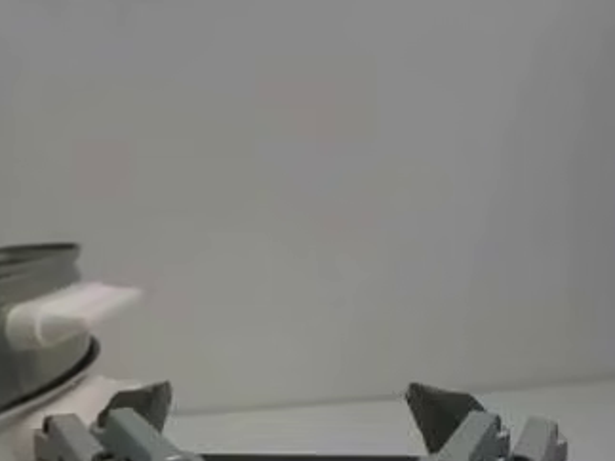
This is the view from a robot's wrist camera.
Work out how far the surface at column 52, row 168 is from the camera's viewpoint. About 26.1 in.
Let me know the depth of the surface at column 528, row 92. 25.1 in.
Need depth of the surface at column 54, row 309 from the camera. Around 12.6 in.
Looking at this photo, what's the depth of the surface at column 579, row 25? 24.7 in, roughly.
how about the surface at column 501, row 105, is it farther than 16 in from the camera yes
What depth does the camera see the surface at column 600, row 162 at? Maybe 25.5 in.
Given 46 in, is the surface at column 138, row 340 nearer the camera than that? yes
